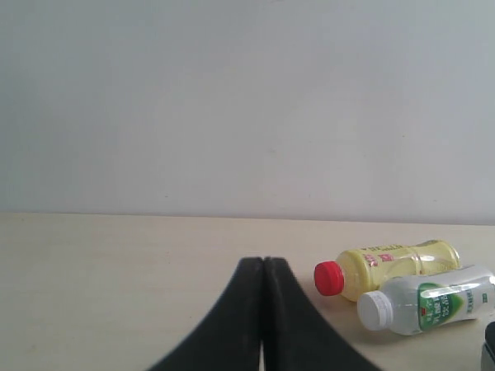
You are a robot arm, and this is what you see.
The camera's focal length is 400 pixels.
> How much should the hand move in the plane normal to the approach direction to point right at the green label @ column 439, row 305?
The in-plane displacement from the gripper axis to the green label @ column 439, row 305 amounts to 19.1 centimetres to the right and 21.3 centimetres down.
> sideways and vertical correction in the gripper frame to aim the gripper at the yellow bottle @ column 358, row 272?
The in-plane displacement from the gripper axis to the yellow bottle @ column 358, row 272 amounts to 11.4 centimetres to the right and 20.4 centimetres down.
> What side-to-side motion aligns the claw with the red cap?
7.8 centimetres to the right, roughly.
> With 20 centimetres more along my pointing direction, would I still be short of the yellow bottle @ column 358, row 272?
Yes
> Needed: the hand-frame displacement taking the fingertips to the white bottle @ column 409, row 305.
15.5 centimetres to the right, 20.7 centimetres down and 26.1 centimetres forward, gripper frame.
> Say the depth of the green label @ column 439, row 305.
It's 44.6 centimetres away.
